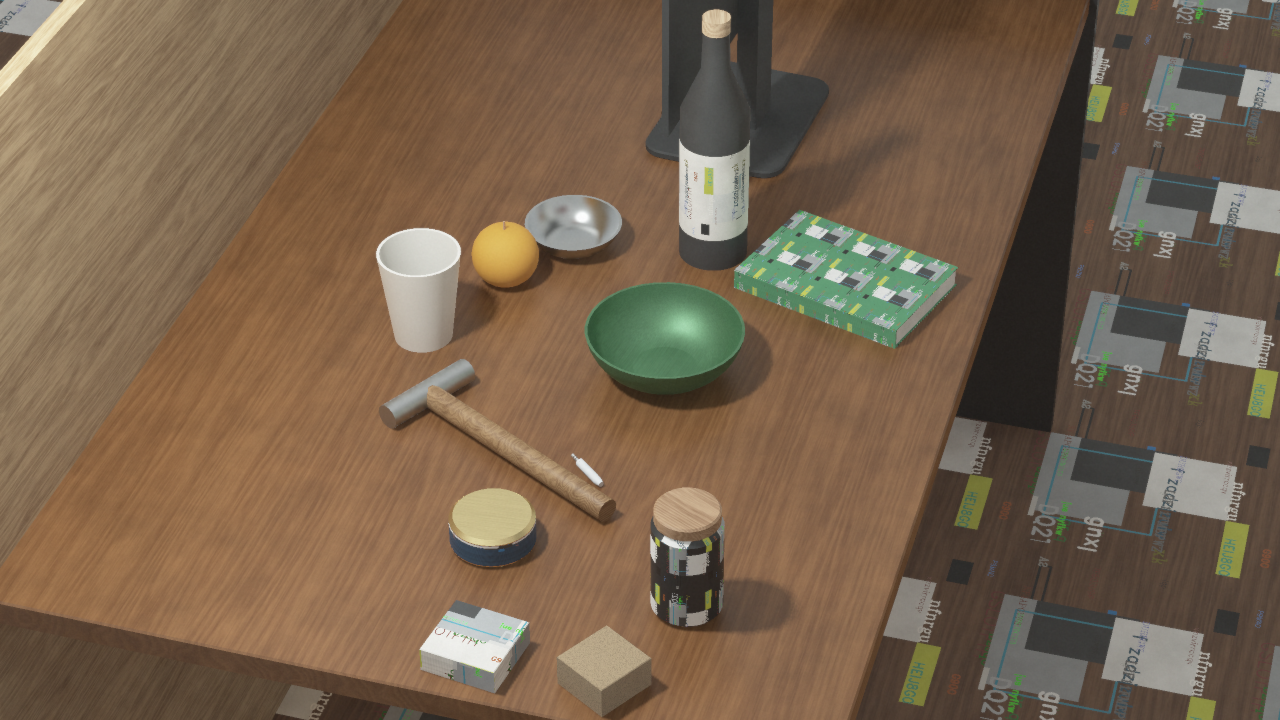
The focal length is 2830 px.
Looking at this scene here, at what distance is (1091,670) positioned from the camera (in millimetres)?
3645

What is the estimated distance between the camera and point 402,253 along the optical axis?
9.864ft

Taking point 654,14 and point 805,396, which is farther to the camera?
point 654,14

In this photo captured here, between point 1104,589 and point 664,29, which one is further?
point 1104,589

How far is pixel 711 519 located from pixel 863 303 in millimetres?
508

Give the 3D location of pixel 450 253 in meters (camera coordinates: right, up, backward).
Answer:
(-0.201, 0.113, -2.995)

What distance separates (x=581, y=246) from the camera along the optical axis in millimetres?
3154

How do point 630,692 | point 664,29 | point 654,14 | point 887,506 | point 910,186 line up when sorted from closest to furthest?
1. point 630,692
2. point 887,506
3. point 664,29
4. point 910,186
5. point 654,14

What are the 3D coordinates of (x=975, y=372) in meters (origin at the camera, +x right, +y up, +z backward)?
(0.475, -0.018, -4.005)

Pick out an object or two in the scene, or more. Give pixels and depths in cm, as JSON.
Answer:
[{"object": "book", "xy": [846, 278], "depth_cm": 307.0}]

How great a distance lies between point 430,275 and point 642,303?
0.24 m

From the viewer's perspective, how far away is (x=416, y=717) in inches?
141.00

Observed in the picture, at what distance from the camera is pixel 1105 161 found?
458.2cm

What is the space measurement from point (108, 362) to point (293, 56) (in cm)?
52.1

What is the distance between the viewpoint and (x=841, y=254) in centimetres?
310.6

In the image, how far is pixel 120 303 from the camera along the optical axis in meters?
2.91

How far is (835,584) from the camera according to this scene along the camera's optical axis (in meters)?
2.71

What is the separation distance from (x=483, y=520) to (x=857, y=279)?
564mm
